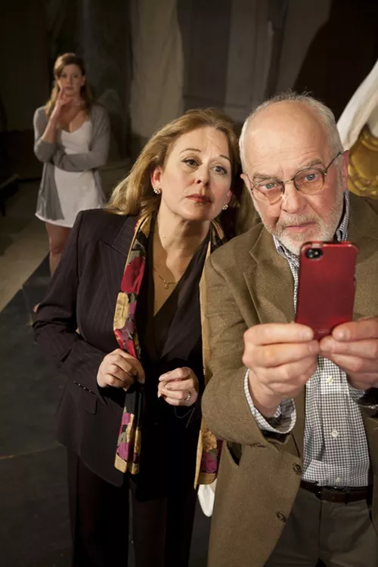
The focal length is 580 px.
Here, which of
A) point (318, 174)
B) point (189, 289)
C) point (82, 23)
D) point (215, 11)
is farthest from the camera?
point (82, 23)

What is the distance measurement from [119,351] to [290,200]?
690 millimetres

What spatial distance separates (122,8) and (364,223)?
726 cm

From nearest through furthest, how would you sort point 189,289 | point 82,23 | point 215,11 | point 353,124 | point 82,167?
point 189,289 < point 353,124 < point 82,167 < point 215,11 < point 82,23

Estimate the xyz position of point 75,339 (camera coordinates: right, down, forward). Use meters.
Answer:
(-0.35, 0.17, 1.77)

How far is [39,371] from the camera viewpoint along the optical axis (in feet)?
11.7

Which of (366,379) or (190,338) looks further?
(190,338)

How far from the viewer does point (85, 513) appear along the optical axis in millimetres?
1893

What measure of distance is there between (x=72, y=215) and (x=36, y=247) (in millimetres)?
1791

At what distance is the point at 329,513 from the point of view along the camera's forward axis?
1384 mm

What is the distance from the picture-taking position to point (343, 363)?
882mm

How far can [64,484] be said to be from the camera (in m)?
2.75

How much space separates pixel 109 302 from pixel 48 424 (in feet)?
5.60

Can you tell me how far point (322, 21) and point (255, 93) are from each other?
3.32 feet

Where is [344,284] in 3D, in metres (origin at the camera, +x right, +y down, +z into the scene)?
(0.22, 0.00, 0.84)

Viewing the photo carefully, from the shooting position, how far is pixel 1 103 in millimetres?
8102

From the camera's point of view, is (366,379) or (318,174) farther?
(318,174)

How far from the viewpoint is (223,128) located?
1605 millimetres

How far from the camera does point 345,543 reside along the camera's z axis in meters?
1.42

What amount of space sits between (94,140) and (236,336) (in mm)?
2982

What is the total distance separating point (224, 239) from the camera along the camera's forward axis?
1663 mm

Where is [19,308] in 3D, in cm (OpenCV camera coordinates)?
(-128, 18, 437)

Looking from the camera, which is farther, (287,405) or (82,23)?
(82,23)
